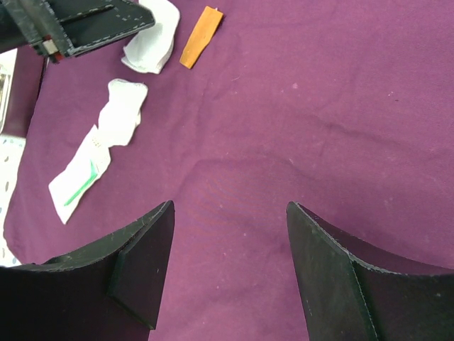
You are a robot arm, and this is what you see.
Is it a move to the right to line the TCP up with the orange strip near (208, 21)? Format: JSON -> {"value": false}
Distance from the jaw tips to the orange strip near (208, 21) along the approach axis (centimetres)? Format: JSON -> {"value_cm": 19.0}
